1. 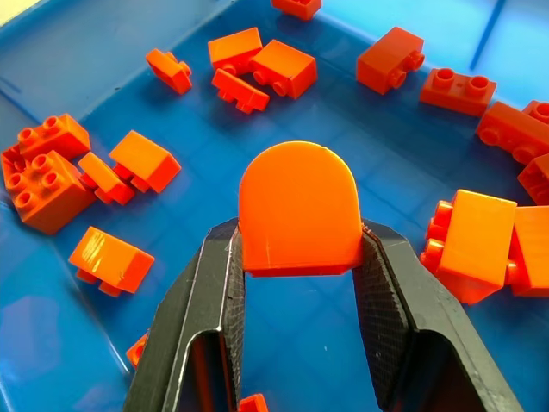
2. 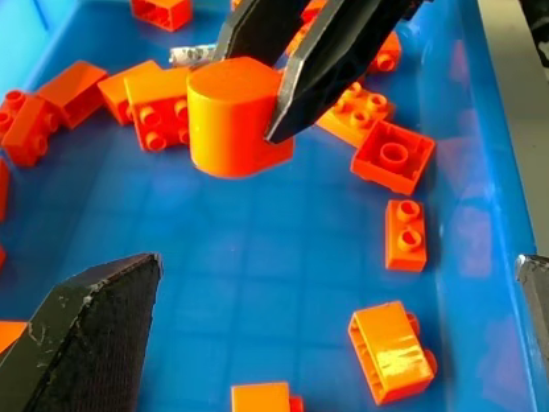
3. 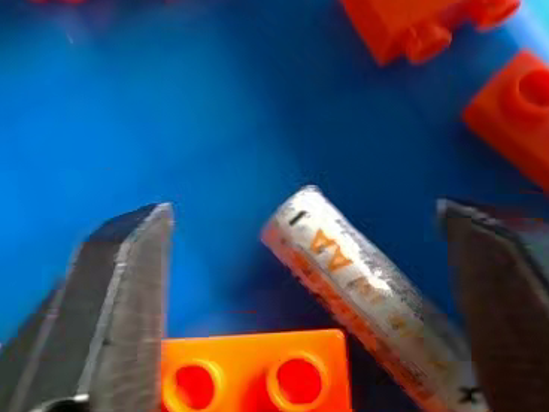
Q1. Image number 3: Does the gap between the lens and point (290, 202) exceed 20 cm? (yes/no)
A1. No.

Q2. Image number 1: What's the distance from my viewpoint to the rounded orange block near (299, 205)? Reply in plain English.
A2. That's 8.9 cm.

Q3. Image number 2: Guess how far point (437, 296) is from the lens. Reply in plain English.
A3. I'd estimate 20.1 cm.

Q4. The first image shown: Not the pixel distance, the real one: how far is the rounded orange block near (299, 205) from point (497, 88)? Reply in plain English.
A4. Around 15.1 cm, point to point.

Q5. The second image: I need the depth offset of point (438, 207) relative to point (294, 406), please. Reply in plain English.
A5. Around 6.0 cm deeper.

